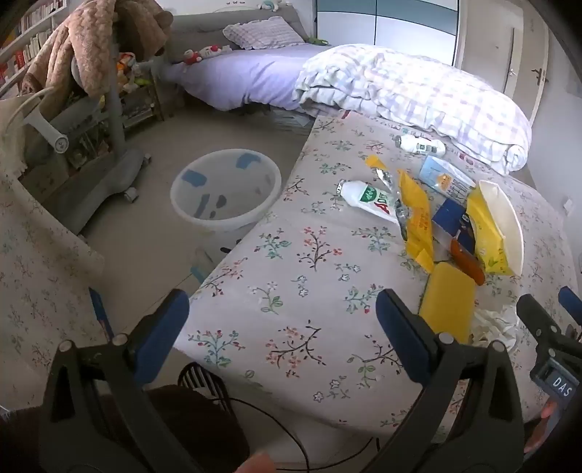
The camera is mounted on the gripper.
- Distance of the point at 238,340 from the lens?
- Maybe 0.184m.
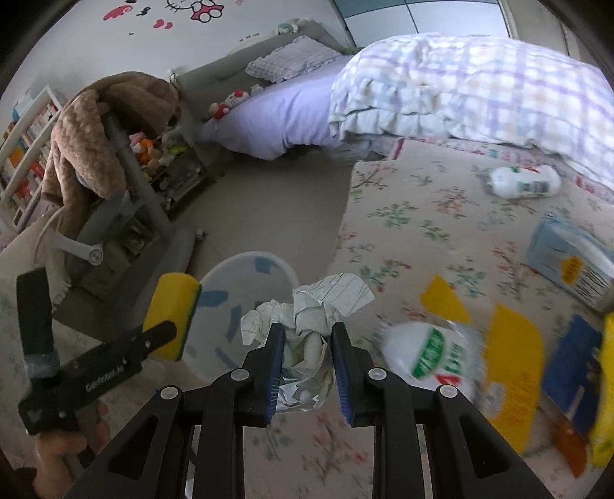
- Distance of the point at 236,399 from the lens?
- Maybe 0.066m.
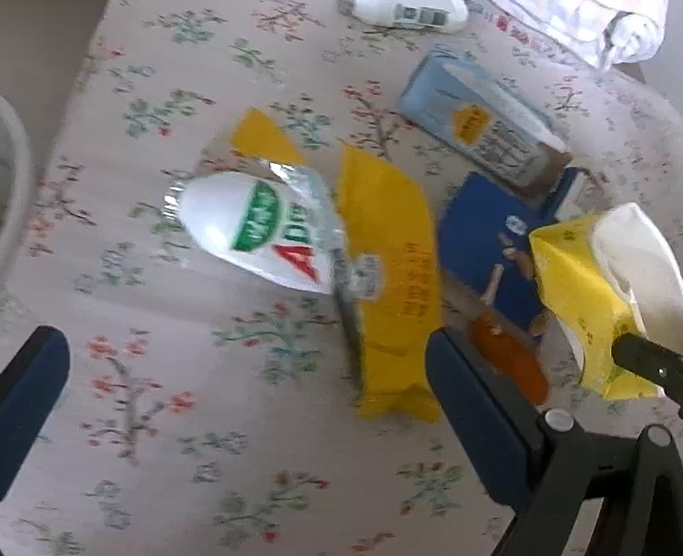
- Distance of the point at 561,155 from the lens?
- Maybe 0.248m.
